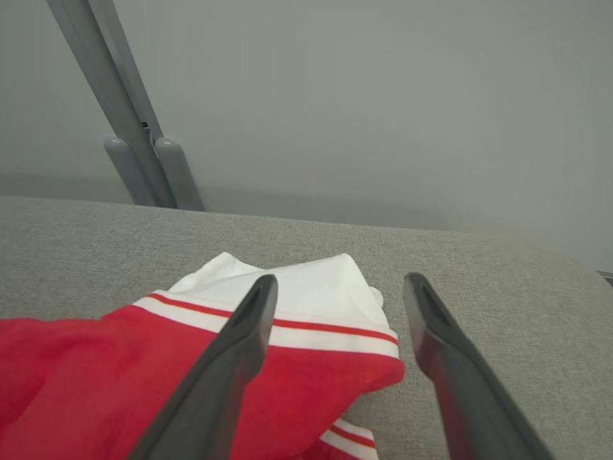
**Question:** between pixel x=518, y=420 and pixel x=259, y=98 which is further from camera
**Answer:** Pixel x=259, y=98, I'd say.

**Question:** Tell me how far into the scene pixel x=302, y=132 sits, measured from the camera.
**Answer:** Close to 17.6 in.

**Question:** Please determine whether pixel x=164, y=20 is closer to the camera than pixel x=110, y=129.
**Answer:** Yes

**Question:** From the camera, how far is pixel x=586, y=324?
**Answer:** It's 7.8 in away.

